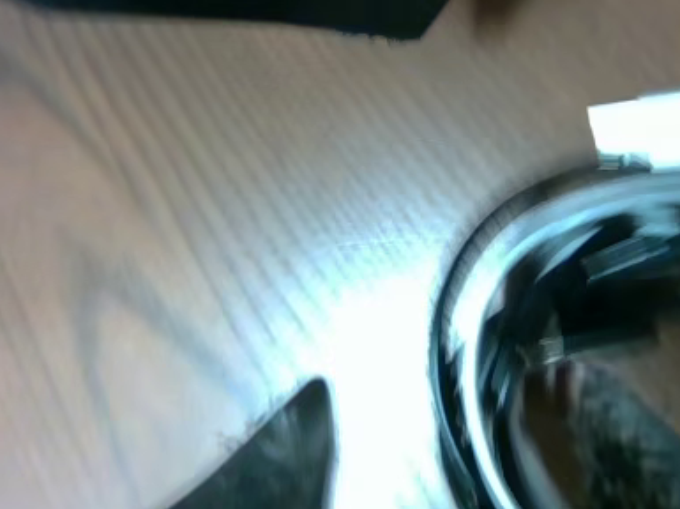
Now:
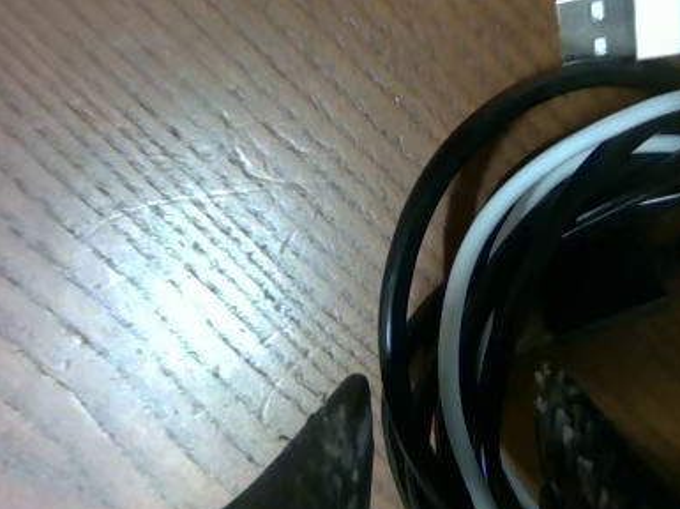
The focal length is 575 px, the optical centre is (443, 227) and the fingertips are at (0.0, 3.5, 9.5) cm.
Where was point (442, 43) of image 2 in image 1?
[547, 146]
